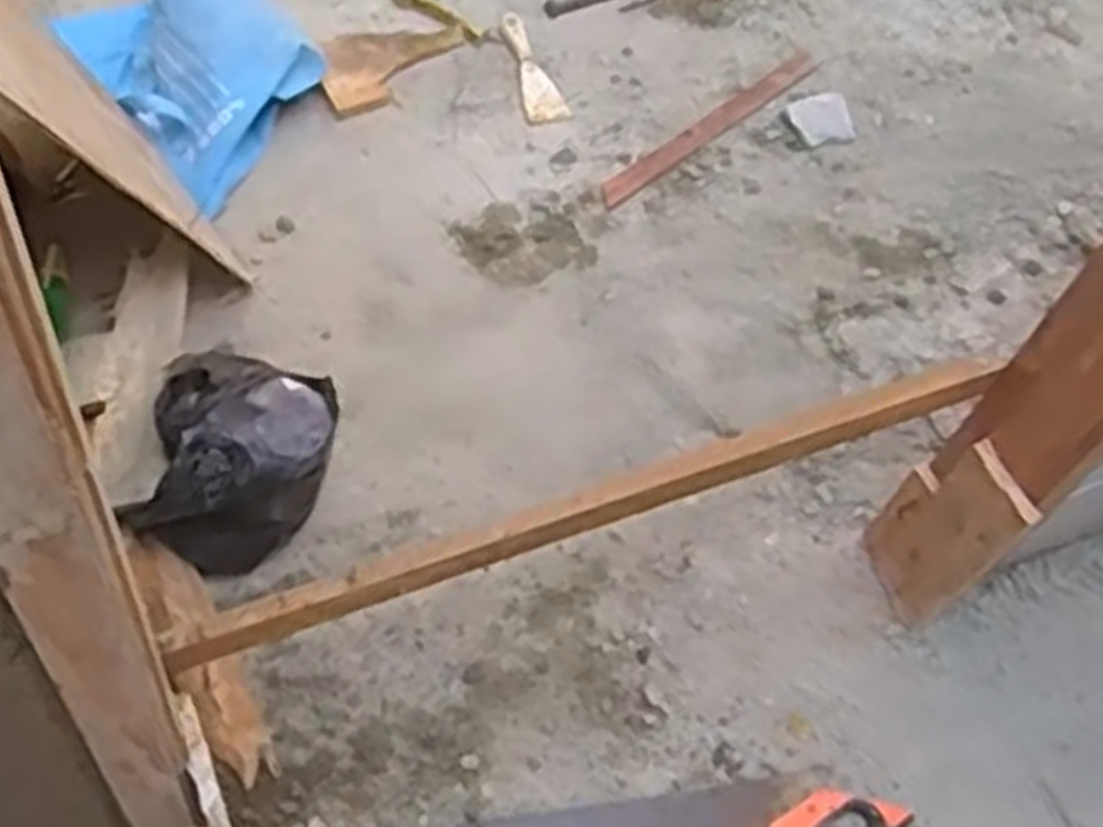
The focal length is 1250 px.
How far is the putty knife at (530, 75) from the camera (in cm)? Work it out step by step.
Edges: (503, 14), (557, 121)
True size parallel to the image plane ~ 17.8 cm
Apparent size = sqrt((557 - 503)**2 + (121 - 14)**2) = 120 px
Distance from the camera = focal length * true size / apparent size = 1250 * 17.8 / 120 = 185.4 cm
